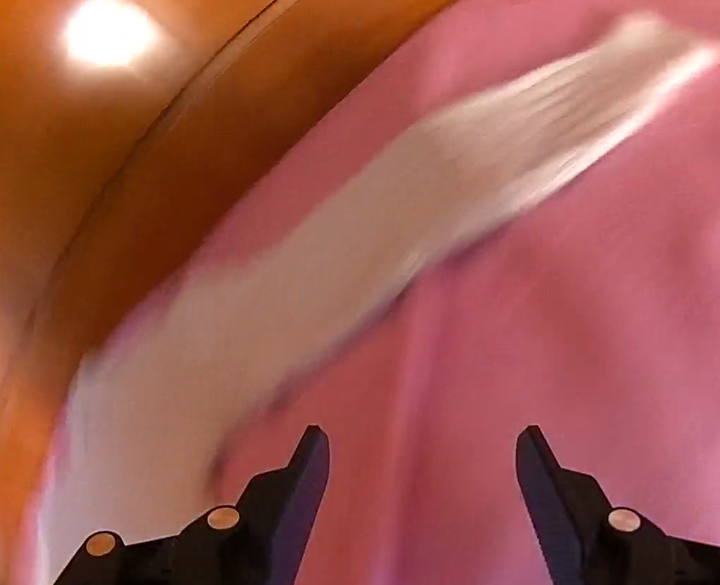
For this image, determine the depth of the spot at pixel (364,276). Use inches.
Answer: About 9.3 inches
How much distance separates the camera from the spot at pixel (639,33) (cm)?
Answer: About 18.9 centimeters
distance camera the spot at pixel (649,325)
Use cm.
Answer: About 11.9 centimeters
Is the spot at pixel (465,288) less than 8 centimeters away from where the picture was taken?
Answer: No
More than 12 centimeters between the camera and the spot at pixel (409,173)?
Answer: Yes
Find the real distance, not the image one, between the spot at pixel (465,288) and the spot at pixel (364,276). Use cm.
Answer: About 6.9 centimeters
